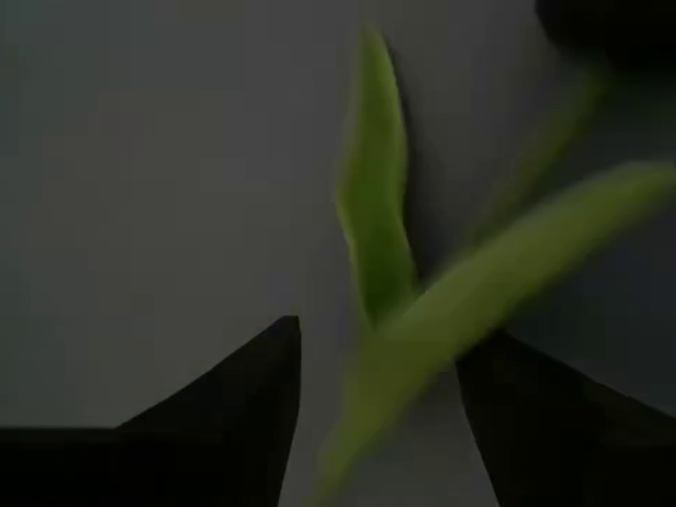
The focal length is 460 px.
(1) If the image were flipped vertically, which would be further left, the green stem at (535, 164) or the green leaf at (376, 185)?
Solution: The green leaf.
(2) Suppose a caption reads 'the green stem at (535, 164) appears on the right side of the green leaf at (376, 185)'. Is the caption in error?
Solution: No.
